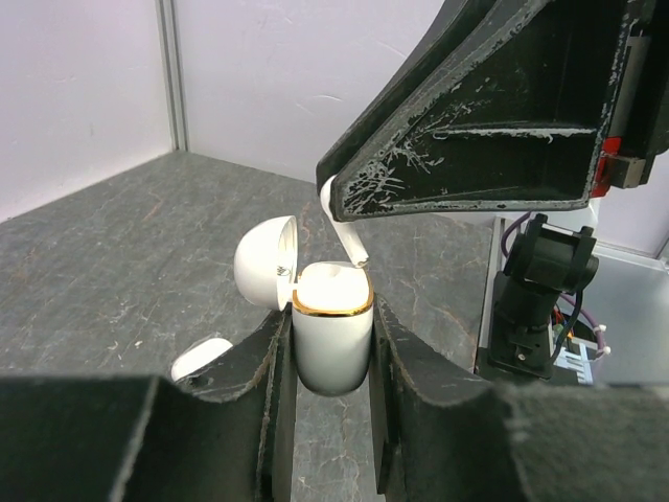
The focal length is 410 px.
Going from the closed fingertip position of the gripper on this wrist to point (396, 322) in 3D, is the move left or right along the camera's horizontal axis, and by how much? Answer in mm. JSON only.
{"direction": "right", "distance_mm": 18}

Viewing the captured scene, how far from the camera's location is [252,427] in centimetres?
6.0

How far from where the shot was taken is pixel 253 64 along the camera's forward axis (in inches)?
32.11

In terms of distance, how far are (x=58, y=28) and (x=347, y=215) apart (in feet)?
2.519

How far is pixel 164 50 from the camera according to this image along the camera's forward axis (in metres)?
0.847

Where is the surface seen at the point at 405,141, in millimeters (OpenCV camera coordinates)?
(19, -33, 120)

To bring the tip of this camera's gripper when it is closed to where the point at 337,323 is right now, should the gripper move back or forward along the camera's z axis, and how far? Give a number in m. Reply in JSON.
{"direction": "back", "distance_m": 0.044}

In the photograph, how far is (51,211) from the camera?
2.131 feet

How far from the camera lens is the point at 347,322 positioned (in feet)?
0.346

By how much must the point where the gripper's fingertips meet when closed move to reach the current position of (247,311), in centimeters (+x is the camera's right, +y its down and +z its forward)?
(-11.3, 5.3, 35.5)

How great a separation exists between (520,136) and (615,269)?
0.692 metres

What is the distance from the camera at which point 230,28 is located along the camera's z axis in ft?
2.615

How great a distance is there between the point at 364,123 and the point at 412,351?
78 mm

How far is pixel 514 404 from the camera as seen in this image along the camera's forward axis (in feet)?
0.108

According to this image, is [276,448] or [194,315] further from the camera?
[194,315]

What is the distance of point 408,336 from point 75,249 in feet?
2.000

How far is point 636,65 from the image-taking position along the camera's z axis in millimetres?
118

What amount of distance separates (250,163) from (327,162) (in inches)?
32.62

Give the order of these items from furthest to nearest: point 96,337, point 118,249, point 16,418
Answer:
point 118,249 > point 96,337 > point 16,418

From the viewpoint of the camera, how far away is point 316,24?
0.737 metres

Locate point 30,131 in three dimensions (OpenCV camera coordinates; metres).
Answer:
(-0.494, -0.194, 0.646)

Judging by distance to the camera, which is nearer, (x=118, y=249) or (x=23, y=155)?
(x=118, y=249)

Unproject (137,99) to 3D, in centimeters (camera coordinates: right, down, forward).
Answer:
(-41.3, -31.1, 82.5)

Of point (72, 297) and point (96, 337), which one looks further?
point (72, 297)

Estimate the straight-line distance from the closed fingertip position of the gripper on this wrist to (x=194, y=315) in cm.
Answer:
38.6

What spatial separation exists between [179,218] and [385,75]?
439mm

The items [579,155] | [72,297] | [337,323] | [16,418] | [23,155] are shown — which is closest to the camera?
[16,418]
